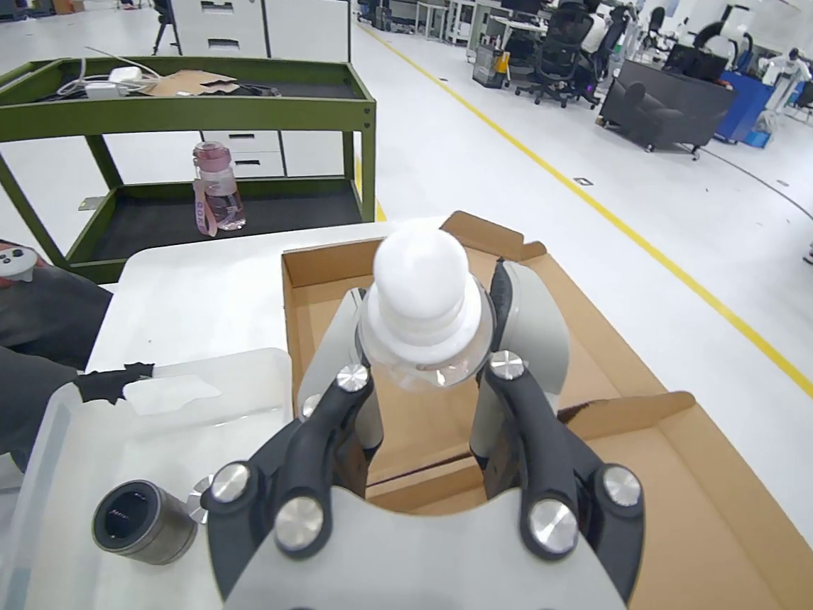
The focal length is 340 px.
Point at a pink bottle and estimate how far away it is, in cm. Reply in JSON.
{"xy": [218, 194], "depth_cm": 82.4}
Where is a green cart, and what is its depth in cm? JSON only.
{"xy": [188, 119], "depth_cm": 55.7}
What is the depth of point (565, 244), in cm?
173.6
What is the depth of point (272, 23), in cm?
148.2
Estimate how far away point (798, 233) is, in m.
2.342
